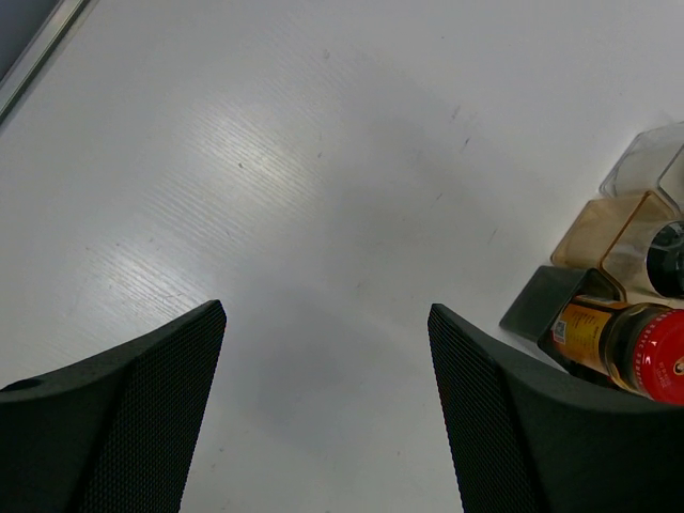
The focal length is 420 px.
greater camera distance (point column 28, row 304, point column 383, row 426):
point column 383, row 426
depth at point column 35, row 468 (centimeters):
6.2
lens-to-point column 185, row 243 distance (centimeters):
33.0
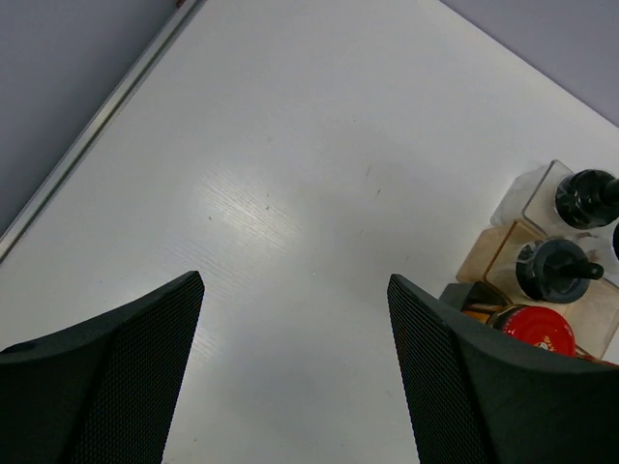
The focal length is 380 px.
depth at point column 182, row 39 (centimeters):
44.0
lens-to-point column 93, row 201 distance (centimeters):
41.1
